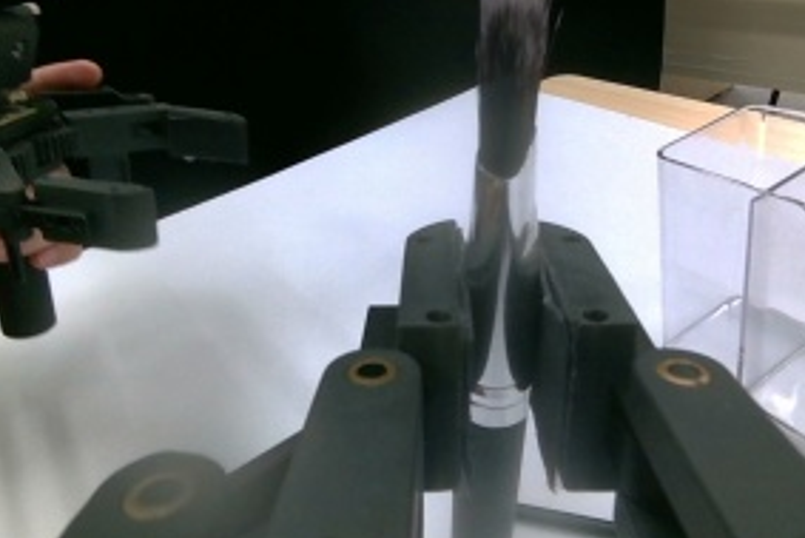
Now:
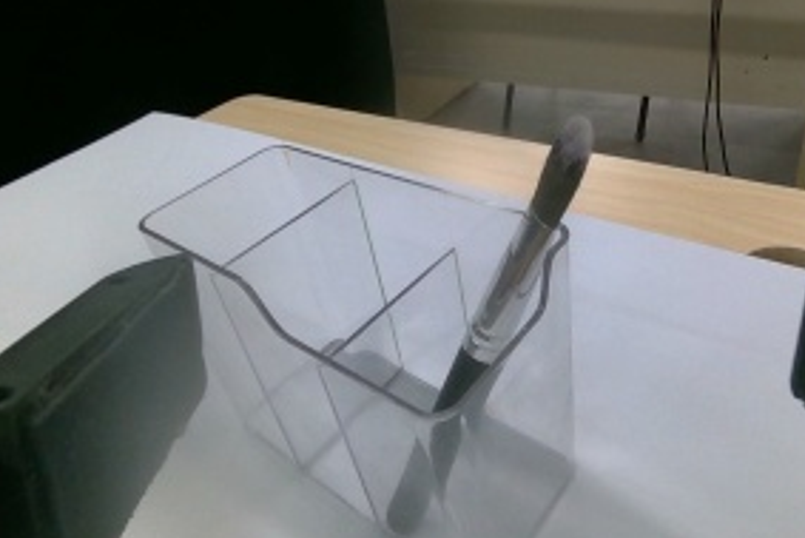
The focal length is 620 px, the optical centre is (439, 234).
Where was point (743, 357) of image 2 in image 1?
out of view
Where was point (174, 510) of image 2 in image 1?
hidden
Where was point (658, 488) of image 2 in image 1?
out of view
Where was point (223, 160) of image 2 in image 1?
[570, 129]
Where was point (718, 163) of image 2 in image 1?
out of view
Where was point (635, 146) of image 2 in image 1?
out of view
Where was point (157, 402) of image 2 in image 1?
on the gripper
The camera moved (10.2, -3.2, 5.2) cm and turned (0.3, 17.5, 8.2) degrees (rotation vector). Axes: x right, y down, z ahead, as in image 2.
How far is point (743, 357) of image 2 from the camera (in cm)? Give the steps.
In image 1: out of view, so can't triangulate
Depth ≈ 24.1 cm
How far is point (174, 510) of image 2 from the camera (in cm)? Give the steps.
In image 1: hidden, so can't triangulate
Depth ≈ 22.5 cm
